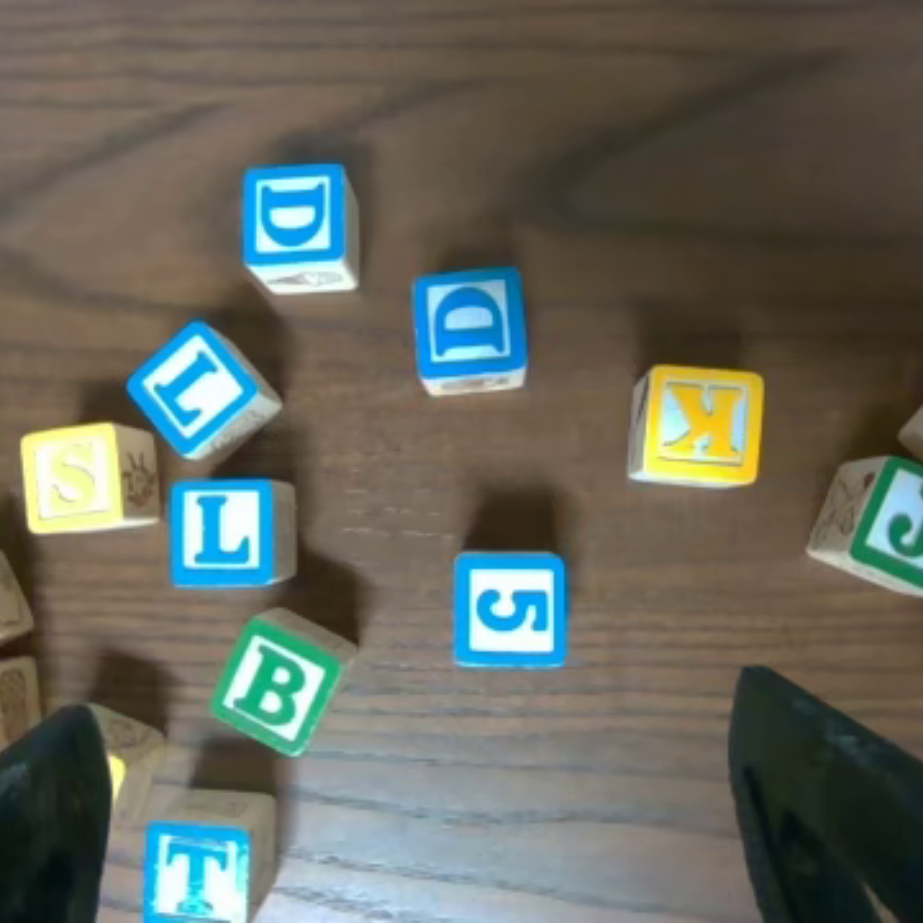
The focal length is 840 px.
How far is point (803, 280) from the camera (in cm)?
25.4
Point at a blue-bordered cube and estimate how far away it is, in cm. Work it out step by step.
Pixel: (465, 303)
Opposite edges: (417, 337), (524, 326)
Apparent span = √((524 - 417)² + (337 - 326)²) = 108 px
True span ≈ 3.0 cm
Distance = focal length × true span / apparent span = 840 × 3.0 / 108 = 23.3 cm
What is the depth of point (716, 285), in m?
0.257
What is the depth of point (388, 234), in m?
0.271
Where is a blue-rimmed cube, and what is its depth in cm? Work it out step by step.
Pixel: (301, 216)
Opposite edges: (301, 165), (301, 293)
Apparent span = 293 - 165 = 128 px
True span ≈ 3.8 cm
Distance = focal length × true span / apparent span = 840 × 3.8 / 128 = 24.9 cm
